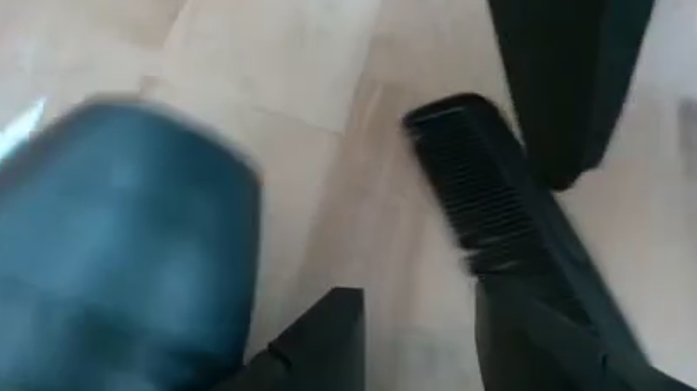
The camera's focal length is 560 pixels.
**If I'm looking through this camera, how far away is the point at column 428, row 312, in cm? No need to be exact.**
Somewhere near 11 cm.

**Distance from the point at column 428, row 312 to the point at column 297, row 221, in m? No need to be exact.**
It's about 0.03 m.

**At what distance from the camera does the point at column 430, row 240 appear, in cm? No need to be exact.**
Roughly 12 cm.

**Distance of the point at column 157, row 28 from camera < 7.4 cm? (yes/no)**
no

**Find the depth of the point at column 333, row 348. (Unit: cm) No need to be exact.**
7 cm.

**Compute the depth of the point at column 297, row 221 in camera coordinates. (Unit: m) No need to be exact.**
I'd say 0.12 m.

